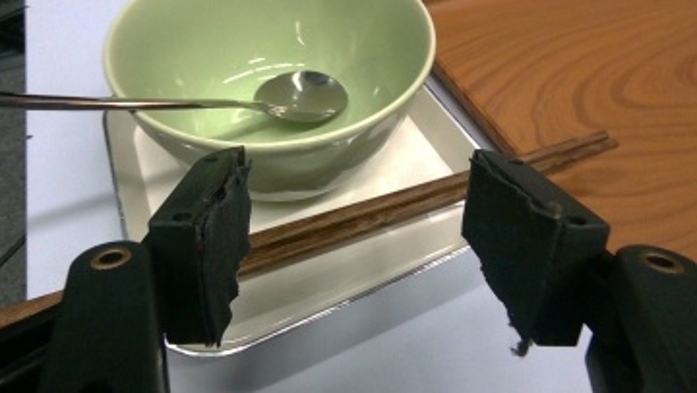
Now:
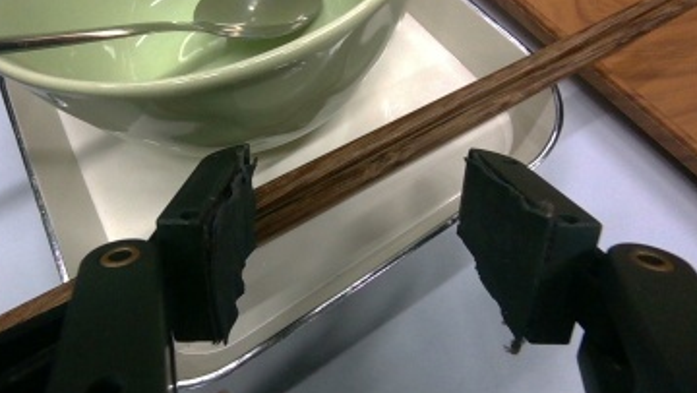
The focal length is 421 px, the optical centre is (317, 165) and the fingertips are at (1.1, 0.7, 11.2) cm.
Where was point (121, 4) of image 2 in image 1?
[204, 79]
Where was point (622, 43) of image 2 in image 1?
[557, 165]
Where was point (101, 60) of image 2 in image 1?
[177, 115]
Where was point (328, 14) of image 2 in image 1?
[350, 111]
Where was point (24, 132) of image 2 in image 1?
[115, 158]
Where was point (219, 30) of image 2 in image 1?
[269, 109]
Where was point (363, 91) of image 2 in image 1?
[367, 171]
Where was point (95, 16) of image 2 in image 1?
[184, 85]
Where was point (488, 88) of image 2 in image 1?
[456, 182]
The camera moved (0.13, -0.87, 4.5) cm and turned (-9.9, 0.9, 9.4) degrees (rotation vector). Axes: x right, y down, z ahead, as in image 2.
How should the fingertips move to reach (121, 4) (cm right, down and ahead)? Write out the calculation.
Same point in image 1: (204, 79)
Lens distortion: small
With the camera's turn undone = (204, 79) rotated by (9.9, -0.9, -9.4) degrees = (172, 21)
Shift in x = 172 - 121 = 51 px
Pixels from centre = 172 - 317 = -145 px
Depth = (focal length * move right - pixels from centre * move ahead) / shift = (421 * 0.13 - (-145) * 4.5) / 51 = (54.73 - (-652.5)) / 51 = 707.23 / 51 = 13.9 cm
Right of the camera ~ -6.6 cm
Down from the camera ~ -5.4 cm
Offset = (right, down, depth) - fingertips = (-6.6, -5.4, 13.9) - (1.1, 0.7, 11.2) = (-7.7, -6.1, 2.7) cm
Would the fingertips close on that exact spot? no
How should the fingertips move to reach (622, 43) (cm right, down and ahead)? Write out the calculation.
Same point in image 1: (557, 165)
Lens distortion: small
With the camera's turn undone = (557, 165) rotated by (9.9, -0.9, -9.4) degrees = (544, 53)
Shift in x = 544 - 622 = -78 px
Pixels from centre = 544 - 317 = 227 px
Depth = (focal length * move right - pixels from centre * move ahead) / shift = (421 * 0.13 - 227 * 4.5) / (-78) = (54.73 - 1021.5) / (-78) = -966.77 / (-78) = 12.4 cm
Right of the camera ~ 9.1 cm
Down from the camera ~ -3.7 cm
Offset = (right, down, depth) - fingertips = (9.1, -3.7, 12.4) - (1.1, 0.7, 11.2) = (8.0, -4.4, 1.2) cm
Would the fingertips close on that exact spot? no
